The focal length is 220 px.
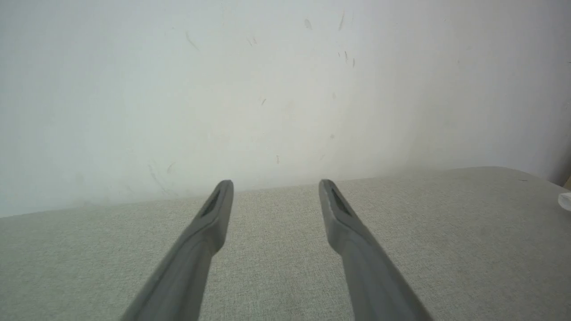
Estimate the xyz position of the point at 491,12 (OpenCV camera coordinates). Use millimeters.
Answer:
(442, -302, 438)

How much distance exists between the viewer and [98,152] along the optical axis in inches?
15.96

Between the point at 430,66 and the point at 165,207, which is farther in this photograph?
the point at 430,66

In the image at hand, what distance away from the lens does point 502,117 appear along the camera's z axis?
574 millimetres

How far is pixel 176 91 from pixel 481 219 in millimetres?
499

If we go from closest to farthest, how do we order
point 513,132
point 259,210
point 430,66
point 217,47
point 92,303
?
point 92,303 → point 259,210 → point 217,47 → point 430,66 → point 513,132

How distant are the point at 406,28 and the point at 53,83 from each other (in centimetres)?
63.5

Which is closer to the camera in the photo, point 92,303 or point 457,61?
point 92,303

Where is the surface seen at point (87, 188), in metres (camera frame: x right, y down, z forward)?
(-0.398, 0.069, 0.431)

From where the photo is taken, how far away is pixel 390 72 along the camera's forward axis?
0.448 m

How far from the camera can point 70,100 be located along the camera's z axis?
35.9cm

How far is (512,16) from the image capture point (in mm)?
452

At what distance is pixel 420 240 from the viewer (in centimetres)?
24.1

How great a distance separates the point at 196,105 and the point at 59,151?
27.1 cm

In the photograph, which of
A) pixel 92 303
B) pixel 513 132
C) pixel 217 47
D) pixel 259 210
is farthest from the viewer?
pixel 513 132

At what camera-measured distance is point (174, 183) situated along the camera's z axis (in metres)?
0.463

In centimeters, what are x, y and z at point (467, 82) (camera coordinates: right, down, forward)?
(43.1, -16.8, 49.9)

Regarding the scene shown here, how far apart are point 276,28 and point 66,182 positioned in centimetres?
50.2

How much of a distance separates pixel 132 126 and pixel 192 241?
0.419 metres

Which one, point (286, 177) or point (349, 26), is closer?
point (349, 26)

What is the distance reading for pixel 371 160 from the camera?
21.21 inches

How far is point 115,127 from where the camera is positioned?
0.392m

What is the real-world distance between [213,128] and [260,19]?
8.28 inches
